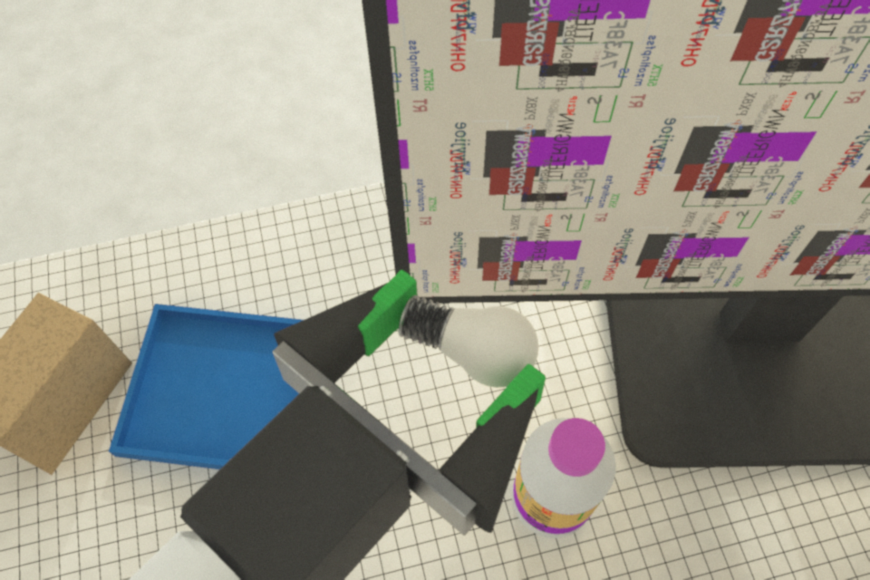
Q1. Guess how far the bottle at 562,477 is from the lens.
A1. 458 mm

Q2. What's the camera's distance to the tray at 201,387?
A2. 598 mm

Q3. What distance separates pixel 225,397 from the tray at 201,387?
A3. 20 mm

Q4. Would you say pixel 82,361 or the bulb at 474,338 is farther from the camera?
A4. pixel 82,361

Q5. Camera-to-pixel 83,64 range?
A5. 1807 mm

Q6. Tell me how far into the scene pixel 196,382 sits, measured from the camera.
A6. 600 mm

